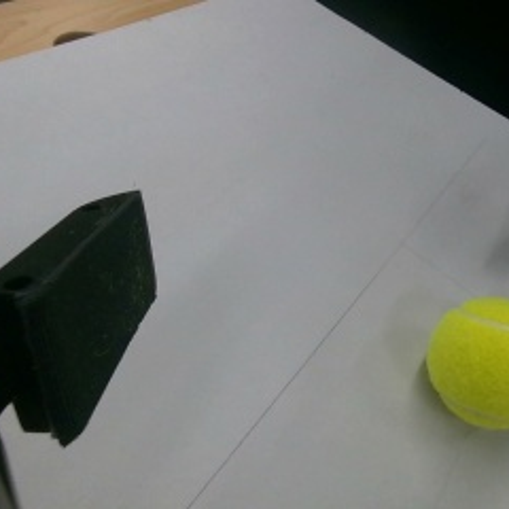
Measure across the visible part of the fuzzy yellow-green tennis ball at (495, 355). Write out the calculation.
Real size ≈ 6.3 cm
Edges: (495, 297), (495, 427)
Size in pixels = 427 − 297 = 130 px
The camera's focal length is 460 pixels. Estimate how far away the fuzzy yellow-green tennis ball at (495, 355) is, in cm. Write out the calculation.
Distance from the camera = focal length × real size ÷ size in pixels = 460 × 6.3 ÷ 130 = 22.3 cm
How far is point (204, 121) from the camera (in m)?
0.344
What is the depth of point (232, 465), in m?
0.206
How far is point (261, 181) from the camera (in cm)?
32.4
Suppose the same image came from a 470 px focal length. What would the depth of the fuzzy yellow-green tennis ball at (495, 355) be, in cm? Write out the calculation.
Distance from the camera = focal length × real size ÷ size in pixels = 470 × 6.3 ÷ 130 = 22.8 cm
